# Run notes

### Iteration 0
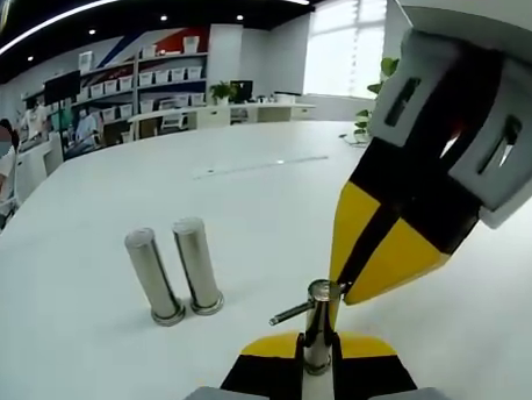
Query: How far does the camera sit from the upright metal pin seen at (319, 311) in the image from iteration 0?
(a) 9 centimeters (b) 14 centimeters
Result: a

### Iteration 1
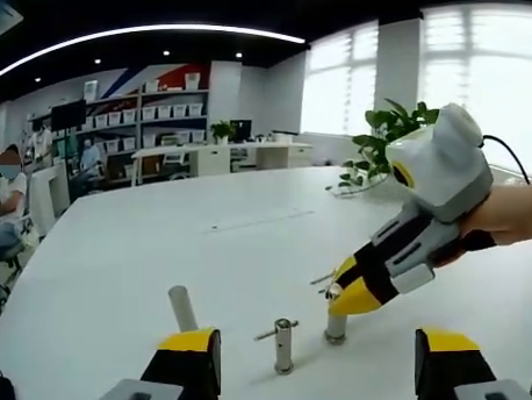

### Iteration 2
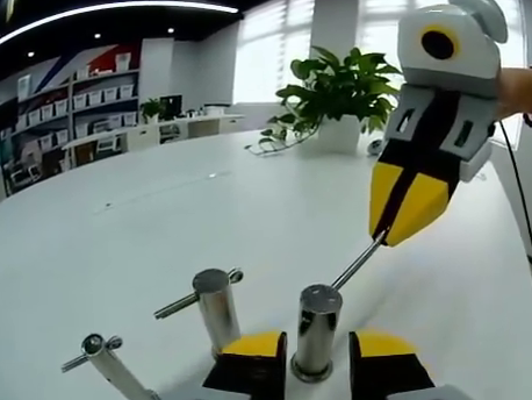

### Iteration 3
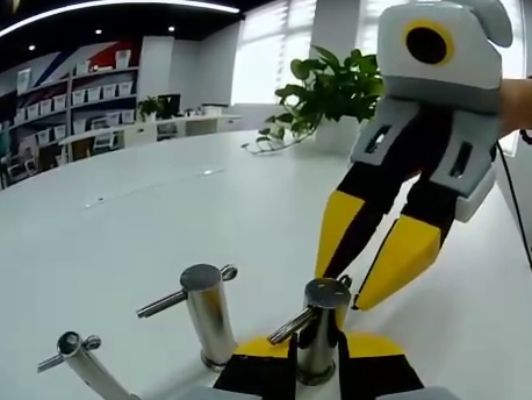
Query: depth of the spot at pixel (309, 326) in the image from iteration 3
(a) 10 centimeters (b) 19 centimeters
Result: a
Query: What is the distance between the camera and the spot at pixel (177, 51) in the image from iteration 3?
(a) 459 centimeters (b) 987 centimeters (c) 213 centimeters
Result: a
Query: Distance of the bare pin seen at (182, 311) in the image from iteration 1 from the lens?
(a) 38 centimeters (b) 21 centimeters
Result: b
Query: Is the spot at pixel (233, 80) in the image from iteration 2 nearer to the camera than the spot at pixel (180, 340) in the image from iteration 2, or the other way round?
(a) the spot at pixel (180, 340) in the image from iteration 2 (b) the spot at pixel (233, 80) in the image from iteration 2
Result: a
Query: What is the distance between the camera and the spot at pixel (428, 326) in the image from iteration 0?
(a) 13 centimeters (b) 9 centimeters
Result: a
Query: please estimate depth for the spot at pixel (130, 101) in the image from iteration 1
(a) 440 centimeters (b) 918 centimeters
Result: a
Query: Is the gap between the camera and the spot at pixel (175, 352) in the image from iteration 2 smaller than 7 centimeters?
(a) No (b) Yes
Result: a
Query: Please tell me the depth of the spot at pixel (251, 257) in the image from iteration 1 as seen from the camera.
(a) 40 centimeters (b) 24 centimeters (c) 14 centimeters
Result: a
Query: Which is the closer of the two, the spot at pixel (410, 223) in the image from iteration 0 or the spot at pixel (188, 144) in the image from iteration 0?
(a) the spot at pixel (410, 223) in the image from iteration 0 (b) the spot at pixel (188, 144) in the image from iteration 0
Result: a
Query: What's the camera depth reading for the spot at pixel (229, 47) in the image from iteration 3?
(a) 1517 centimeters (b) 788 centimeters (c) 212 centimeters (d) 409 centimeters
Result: d
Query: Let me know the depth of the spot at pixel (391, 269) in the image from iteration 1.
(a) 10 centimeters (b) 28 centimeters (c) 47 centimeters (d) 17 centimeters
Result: d
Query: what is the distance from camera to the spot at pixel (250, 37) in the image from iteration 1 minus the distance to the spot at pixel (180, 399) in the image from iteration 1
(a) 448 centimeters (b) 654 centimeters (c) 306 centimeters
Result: a
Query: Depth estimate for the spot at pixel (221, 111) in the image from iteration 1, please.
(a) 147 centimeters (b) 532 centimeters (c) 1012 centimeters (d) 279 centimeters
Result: b
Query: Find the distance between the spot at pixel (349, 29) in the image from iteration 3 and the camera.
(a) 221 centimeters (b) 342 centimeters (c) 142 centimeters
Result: a
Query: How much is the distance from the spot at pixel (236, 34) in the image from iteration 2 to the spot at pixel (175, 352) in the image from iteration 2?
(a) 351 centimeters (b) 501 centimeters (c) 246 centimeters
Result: b
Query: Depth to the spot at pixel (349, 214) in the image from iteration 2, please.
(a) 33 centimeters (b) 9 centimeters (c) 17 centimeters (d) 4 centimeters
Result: a
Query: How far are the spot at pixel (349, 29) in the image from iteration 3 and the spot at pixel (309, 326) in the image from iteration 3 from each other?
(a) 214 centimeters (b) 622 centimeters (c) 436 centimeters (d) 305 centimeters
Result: d
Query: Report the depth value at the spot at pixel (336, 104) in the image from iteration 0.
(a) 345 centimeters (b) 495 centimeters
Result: a
